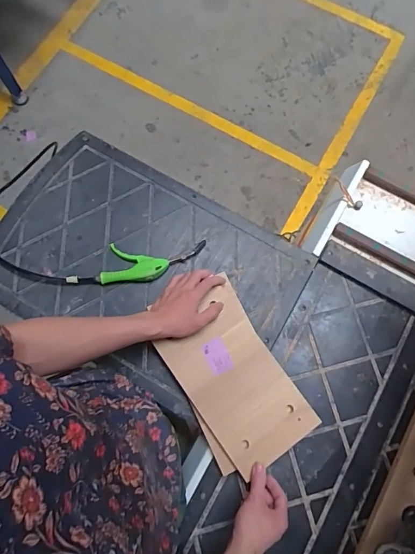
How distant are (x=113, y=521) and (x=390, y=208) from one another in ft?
2.507

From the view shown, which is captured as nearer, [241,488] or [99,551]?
[99,551]

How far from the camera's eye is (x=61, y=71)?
170.3 cm

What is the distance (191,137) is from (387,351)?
1.298 m

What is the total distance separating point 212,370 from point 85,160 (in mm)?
506

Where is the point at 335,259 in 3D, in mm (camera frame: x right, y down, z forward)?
(253, -34, 779)

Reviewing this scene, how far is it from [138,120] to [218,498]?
4.956 ft

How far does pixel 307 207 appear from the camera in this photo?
1.634 m

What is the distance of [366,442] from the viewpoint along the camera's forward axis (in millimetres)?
710

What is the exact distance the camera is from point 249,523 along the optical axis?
589 mm

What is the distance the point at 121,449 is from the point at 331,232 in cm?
58.5

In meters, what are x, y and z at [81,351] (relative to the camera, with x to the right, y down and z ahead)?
(-0.180, 0.107, 0.567)

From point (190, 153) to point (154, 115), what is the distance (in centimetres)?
23.2

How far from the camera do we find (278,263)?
30.86 inches

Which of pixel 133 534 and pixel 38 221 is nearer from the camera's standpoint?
pixel 133 534

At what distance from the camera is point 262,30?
1.830 metres

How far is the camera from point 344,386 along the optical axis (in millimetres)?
729

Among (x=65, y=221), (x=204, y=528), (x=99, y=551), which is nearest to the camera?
(x=99, y=551)

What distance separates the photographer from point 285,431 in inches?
26.57

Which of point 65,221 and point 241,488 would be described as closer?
point 241,488

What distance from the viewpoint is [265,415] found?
68.4 centimetres

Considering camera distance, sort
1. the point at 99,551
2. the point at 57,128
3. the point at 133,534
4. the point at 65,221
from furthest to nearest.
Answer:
the point at 57,128 → the point at 65,221 → the point at 133,534 → the point at 99,551

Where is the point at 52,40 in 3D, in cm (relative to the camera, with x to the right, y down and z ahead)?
(-68.3, -104.6, 174.5)
